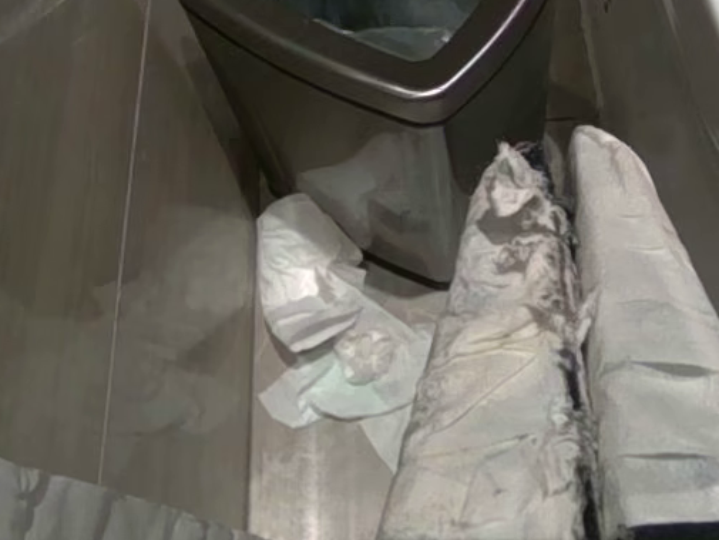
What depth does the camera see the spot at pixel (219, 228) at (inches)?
28.3

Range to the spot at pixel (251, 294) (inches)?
31.3

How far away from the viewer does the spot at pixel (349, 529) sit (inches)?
28.5

